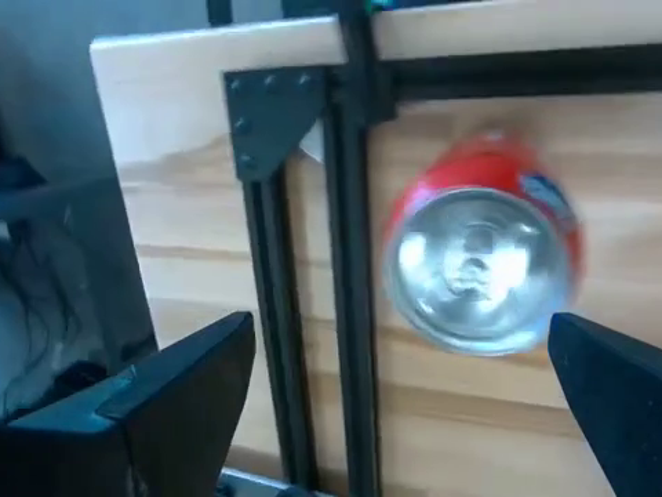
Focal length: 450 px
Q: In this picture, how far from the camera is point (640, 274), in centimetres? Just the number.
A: 22.0
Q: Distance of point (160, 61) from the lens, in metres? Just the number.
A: 0.285
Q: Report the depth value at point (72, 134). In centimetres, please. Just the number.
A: 146.3
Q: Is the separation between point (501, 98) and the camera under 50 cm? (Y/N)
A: Y.
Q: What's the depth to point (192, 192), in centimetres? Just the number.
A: 31.1
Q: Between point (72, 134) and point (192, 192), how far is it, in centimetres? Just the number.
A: 139.5
